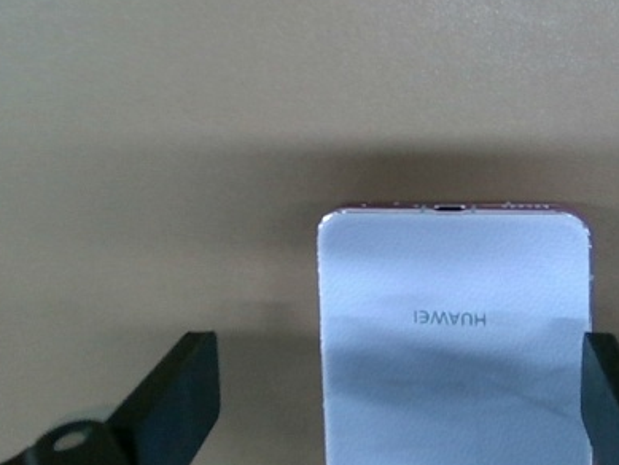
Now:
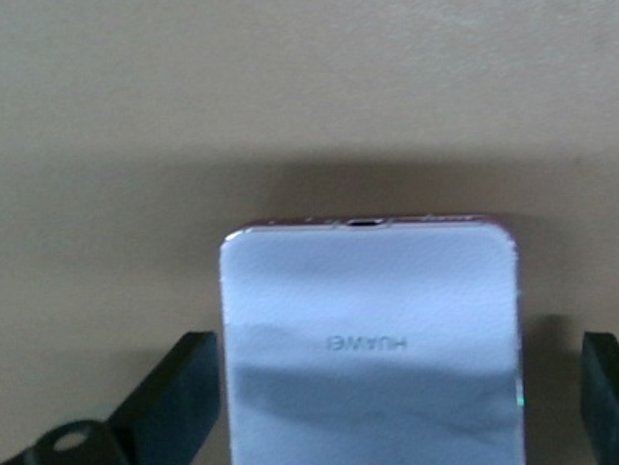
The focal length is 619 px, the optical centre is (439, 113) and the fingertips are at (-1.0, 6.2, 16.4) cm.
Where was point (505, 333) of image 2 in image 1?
[579, 314]
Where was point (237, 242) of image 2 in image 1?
[333, 222]
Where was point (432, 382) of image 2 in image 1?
[509, 357]
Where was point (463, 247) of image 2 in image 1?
[542, 233]
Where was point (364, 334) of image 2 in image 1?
[448, 309]
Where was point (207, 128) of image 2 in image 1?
[304, 117]
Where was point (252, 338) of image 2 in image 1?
[344, 310]
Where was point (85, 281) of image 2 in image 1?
[190, 254]
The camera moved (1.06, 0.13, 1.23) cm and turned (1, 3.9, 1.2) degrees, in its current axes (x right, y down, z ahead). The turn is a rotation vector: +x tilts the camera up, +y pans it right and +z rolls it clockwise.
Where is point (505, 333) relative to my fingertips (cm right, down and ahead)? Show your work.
Match in image 1: (579, 314)
Lens distortion: small
With the camera's turn undone = (579, 314) rotated by (-1, -3.9, -1.2) degrees = (540, 321)
Disparity in x = 540 - 505 = 35 px
Pixels from centre = 540 - 439 = 101 px
Depth = (focal length * move right - pixels from centre * move ahead) / disparity = (619 * 1.06 - 101 * 1.23) / 35 = (656.14 - 124.23) / 35 = 531.91 / 35 = 15.2 cm
Right of the camera = (x - centre x) * depth / focal length = (505 - 439) * 15.2 / 619 = 1.6 cm
Down from the camera = (y - centre y) * depth / focal length = (333 - 113) * 15.2 / 619 = 5.4 cm
Offset = (right, down, depth) - fingertips = (1.6, 5.4, 15.2) - (-1.0, 6.2, 16.4) = (2.6, -0.8, -1.2) cm
Between the fingers? maybe
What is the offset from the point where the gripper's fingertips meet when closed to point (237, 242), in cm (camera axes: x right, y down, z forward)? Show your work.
Match in image 1: (333, 222)
Lens distortion: small
With the camera's turn undone = (333, 222) rotated by (-1, -3.9, -1.2) degrees = (291, 237)
Disparity in x = 291 - 237 = 54 px
Pixels from centre = 291 - 439 = -148 px
Depth = (focal length * move right - pixels from centre * move ahead) / disparity = (619 * 1.06 - (-148) * 1.23) / 54 = (656.14 - (-182.04)) / 54 = 838.18 / 54 = 15.5 cm
Right of the camera = (x - centre x) * depth / focal length = (237 - 439) * 15.5 / 619 = -5.1 cm
Down from the camera = (y - centre y) * depth / focal length = (242 - 113) * 15.5 / 619 = 3.2 cm
Offset = (right, down, depth) - fingertips = (-5.1, 3.2, 15.5) - (-1.0, 6.2, 16.4) = (-4.1, -3.0, -0.9) cm
Between the fingers? no
